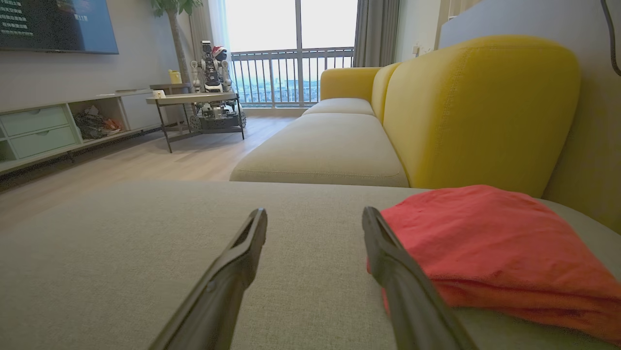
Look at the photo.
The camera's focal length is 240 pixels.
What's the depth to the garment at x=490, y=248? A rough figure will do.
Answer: Approximately 22 centimeters.
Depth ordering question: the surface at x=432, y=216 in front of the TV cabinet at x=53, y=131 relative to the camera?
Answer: Yes
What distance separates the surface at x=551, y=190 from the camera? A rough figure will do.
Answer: That's 58 centimeters.
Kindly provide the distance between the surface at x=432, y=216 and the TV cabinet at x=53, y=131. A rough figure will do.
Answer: They're about 250 centimeters apart.
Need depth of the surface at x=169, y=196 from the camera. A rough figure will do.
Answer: 49 centimeters, roughly.
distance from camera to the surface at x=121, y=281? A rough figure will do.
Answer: That's 29 centimeters.
